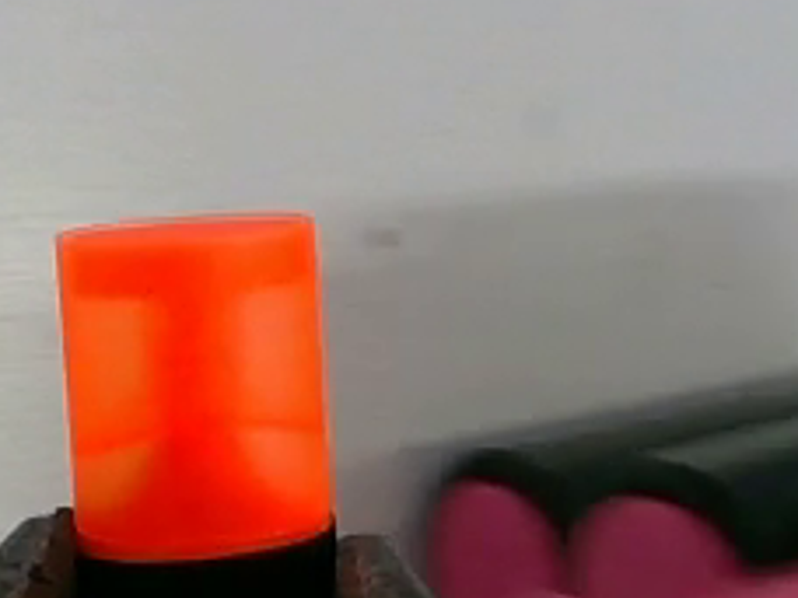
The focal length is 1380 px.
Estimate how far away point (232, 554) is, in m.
0.135
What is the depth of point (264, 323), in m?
0.131
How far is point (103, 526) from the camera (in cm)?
13.6
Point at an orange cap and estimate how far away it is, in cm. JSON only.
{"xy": [190, 319], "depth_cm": 12.9}
